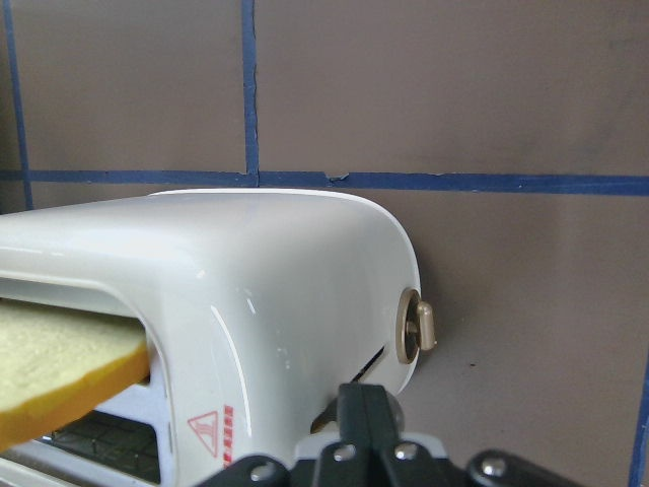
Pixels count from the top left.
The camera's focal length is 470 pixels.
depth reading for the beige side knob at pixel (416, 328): 24.2 cm.
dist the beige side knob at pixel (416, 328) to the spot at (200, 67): 22.7 cm.
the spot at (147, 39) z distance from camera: 33.6 cm.
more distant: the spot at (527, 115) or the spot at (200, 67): The spot at (200, 67).
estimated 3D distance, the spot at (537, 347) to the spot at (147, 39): 33.0 cm.
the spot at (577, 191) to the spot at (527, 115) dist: 4.7 cm.
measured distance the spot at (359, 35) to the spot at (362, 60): 1.4 cm.
